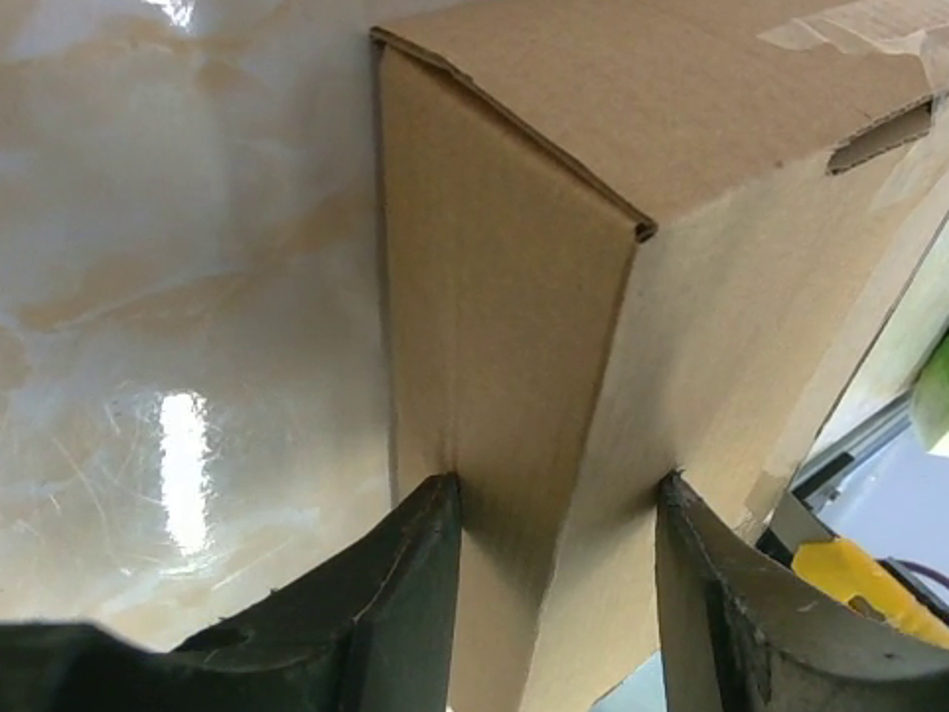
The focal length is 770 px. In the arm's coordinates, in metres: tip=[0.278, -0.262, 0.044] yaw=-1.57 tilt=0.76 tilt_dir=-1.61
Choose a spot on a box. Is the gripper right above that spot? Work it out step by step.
Box: at (673, 178)
Where the gripper would land: (555, 496)
Offset right in the picture ≈ 0.002 m
Offset up in the picture ≈ 0.080 m
Picture right, in the arm's axes = (cos(yaw), sin(yaw)) = (cos(-1.57), sin(-1.57)) = (0.001, -1.000)
Picture up, in the arm's axes = (-sin(yaw), cos(yaw)) = (1.000, 0.001)
Move = offset right × picture right + offset up × picture up = 0.002 × (0.001, -1.000) + 0.080 × (1.000, 0.001) = (0.080, -0.002) m
Target = tip + move = (0.278, -0.262) + (0.080, -0.002) = (0.358, -0.264) m
Length of the move = √(0.080² + (-0.002)²) = 0.080 m
Lined up (within 0.02 m)? 0.080 ≥ 0.02, so no
